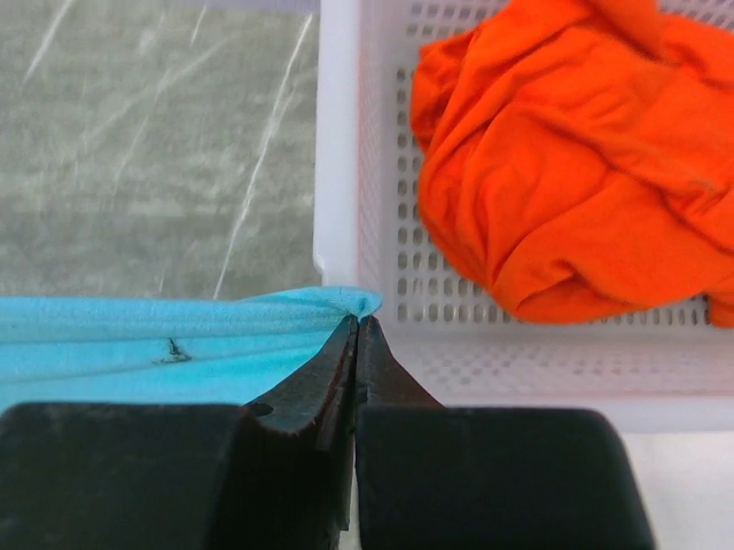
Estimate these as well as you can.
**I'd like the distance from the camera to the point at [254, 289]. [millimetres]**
268mm.

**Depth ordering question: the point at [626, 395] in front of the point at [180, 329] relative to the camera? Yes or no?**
No.

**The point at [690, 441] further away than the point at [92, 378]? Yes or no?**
Yes.

